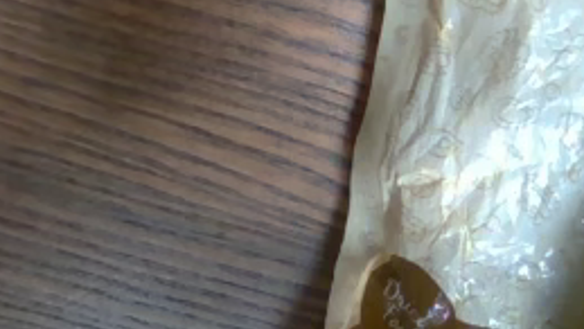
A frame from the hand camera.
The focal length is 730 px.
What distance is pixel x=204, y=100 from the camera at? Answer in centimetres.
15.0 centimetres
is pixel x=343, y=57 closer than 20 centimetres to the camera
Yes
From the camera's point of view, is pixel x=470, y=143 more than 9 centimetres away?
Yes
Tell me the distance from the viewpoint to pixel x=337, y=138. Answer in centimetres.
15.2 centimetres
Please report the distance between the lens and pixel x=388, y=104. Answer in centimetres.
13.8 centimetres
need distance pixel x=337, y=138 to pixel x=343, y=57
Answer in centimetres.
1.6 centimetres
